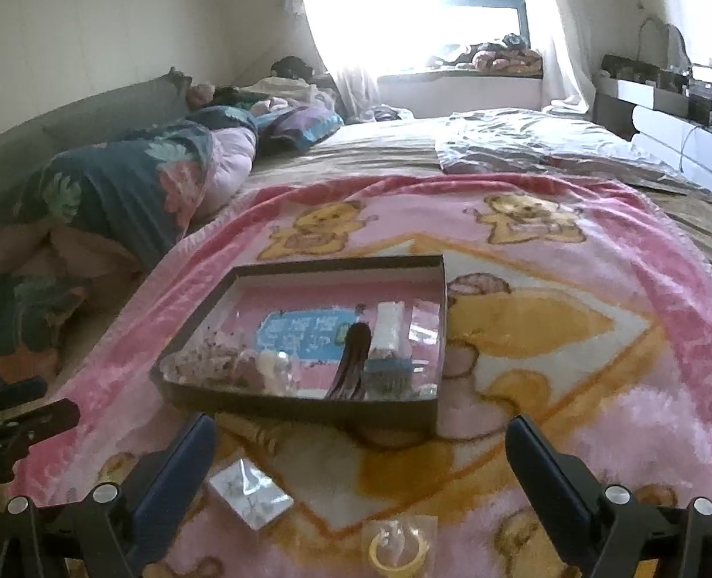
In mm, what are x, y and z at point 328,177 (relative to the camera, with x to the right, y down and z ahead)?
(-76, -313, 977)

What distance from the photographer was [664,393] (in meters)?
0.237

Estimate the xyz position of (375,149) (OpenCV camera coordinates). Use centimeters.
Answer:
(6.2, -46.6, 113.9)

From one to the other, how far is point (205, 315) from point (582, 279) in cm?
49.3

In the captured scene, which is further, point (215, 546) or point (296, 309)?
point (296, 309)

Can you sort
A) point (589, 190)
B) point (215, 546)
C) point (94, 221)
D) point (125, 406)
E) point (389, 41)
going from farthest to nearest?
point (389, 41) → point (589, 190) → point (94, 221) → point (125, 406) → point (215, 546)

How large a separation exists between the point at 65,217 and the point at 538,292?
75.3cm

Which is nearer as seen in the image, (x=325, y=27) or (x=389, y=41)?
(x=325, y=27)

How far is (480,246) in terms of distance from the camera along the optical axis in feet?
1.663

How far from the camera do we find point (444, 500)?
0.219 metres

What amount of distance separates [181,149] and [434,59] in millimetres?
2573

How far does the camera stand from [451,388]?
31.1 cm

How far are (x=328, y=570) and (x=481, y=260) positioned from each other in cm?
41.5

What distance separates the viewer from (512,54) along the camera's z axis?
214.6 cm

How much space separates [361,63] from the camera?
7.757 feet

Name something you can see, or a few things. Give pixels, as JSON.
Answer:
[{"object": "yellow rings", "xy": [398, 575]}]

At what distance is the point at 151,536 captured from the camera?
5.9 centimetres

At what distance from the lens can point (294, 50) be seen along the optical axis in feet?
7.820
